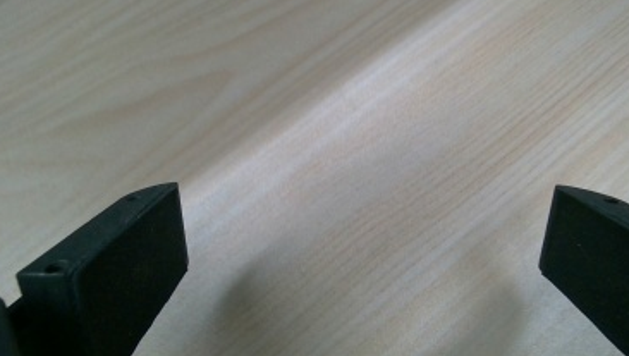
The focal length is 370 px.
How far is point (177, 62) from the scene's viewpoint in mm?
200

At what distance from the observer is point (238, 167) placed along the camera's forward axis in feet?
0.55

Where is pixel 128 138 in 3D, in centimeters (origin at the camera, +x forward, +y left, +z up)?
(18.0, 8.9, 1.9)

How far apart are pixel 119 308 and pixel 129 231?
0.57 inches

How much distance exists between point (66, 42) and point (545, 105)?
0.25 m

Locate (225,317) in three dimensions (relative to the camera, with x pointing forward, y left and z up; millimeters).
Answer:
(138, 32, -51)

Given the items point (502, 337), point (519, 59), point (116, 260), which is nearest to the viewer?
point (116, 260)

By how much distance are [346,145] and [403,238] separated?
49 mm

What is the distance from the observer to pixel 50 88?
0.655ft

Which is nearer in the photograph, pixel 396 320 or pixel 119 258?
pixel 119 258

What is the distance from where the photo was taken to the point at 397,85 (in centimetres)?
18.2

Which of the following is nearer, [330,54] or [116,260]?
[116,260]

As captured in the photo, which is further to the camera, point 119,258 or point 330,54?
point 330,54

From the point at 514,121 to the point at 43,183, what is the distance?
217 millimetres

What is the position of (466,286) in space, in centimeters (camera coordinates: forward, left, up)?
(13.5, -5.6, -4.0)

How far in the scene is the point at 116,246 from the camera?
70mm

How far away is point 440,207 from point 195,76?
0.449 feet

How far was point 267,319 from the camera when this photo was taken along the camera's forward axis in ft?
0.45

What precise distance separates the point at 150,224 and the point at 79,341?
0.084ft

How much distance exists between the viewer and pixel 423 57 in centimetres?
18.8

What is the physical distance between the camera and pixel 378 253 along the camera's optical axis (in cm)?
14.3

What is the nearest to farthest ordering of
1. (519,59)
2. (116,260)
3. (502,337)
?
(116,260)
(502,337)
(519,59)

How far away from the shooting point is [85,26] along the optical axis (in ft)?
0.72
